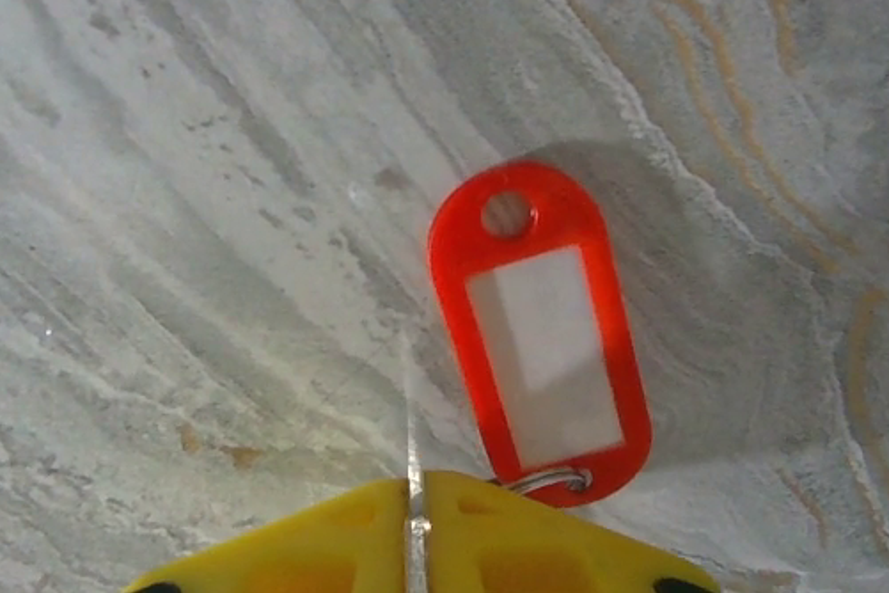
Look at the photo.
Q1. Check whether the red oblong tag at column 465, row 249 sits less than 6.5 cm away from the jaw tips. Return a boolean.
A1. true

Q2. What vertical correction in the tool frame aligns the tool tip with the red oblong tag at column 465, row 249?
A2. up by 3.6 cm

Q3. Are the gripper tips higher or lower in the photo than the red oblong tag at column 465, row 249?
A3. lower

